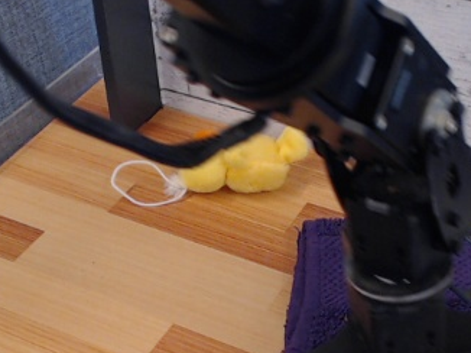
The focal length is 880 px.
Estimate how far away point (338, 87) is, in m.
0.232
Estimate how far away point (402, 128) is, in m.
0.254
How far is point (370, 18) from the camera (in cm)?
23.4
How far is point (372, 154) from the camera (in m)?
0.257
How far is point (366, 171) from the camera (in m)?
0.311
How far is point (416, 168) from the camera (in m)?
0.273
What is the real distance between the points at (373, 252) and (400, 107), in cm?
7.1
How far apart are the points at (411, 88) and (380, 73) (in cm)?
1.4
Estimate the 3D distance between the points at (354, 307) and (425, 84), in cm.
12.5
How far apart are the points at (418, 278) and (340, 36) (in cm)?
12.4
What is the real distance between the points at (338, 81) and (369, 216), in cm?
7.7
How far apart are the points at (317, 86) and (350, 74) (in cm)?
1.6
